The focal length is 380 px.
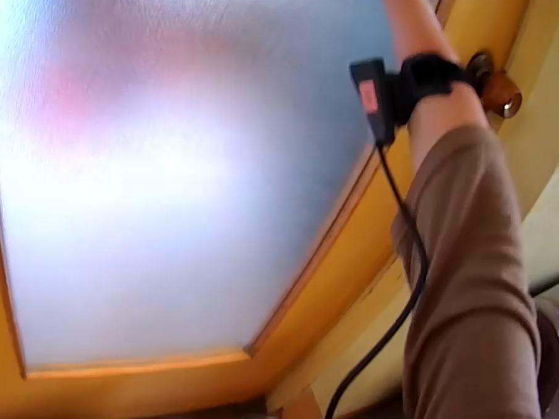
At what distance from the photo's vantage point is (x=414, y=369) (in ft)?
0.738

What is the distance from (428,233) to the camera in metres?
0.250

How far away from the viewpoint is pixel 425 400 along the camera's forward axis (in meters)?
0.208

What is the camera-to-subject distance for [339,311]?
2.637 feet

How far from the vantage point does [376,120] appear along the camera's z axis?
0.980 ft
